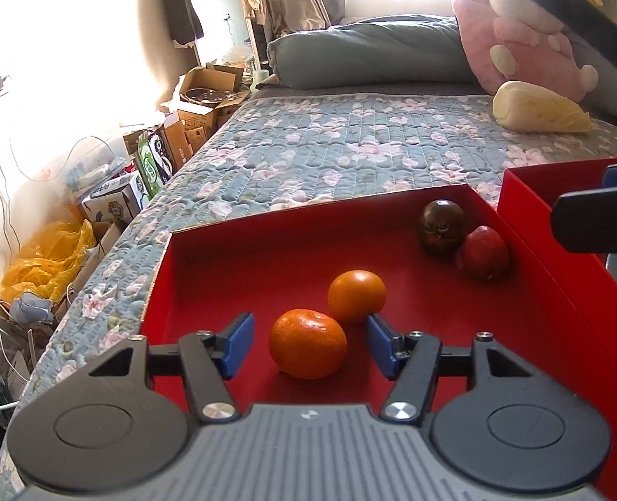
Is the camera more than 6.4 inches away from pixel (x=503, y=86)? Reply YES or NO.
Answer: YES
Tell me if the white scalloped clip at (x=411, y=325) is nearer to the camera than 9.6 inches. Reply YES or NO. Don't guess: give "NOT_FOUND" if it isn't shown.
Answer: NOT_FOUND
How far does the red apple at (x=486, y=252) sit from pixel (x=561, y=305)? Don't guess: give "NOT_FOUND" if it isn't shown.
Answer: About 2.4 inches, straight-line.
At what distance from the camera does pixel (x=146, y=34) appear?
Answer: Maybe 51.2 inches.
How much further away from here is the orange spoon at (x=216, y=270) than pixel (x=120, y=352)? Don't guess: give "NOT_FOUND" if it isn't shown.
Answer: NOT_FOUND
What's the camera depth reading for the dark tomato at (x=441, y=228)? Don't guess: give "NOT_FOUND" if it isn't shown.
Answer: The dark tomato at (x=441, y=228) sits about 7.4 inches away.
